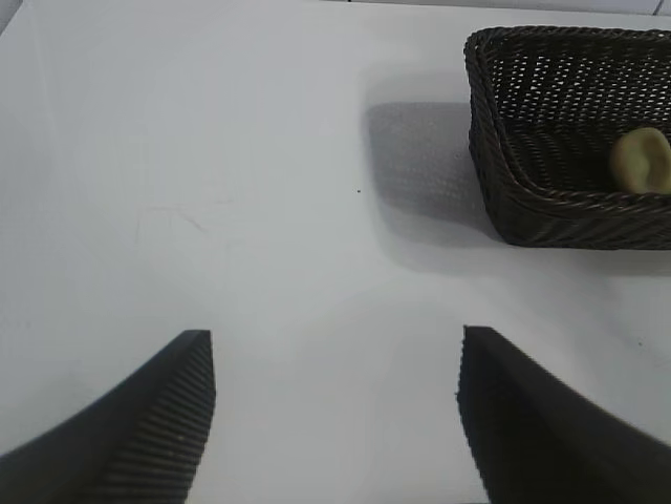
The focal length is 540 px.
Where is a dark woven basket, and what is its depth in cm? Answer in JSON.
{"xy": [558, 93], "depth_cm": 50.0}
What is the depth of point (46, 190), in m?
0.45
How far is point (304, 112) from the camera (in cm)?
53.3
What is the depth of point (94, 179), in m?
0.46
